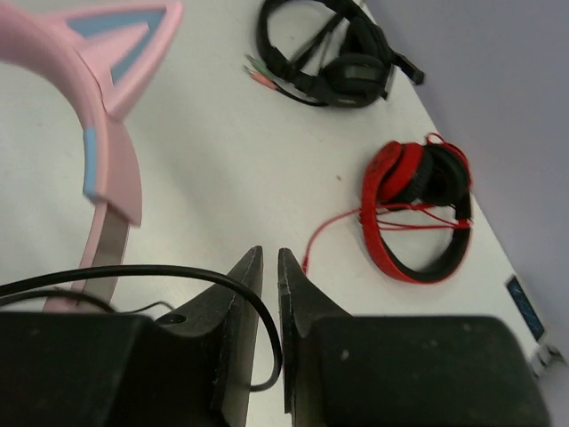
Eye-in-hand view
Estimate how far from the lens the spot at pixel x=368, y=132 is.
about 49.7 centimetres

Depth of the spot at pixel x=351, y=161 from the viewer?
about 47.3 centimetres

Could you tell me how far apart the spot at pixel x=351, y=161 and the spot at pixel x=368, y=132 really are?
about 6.0 centimetres

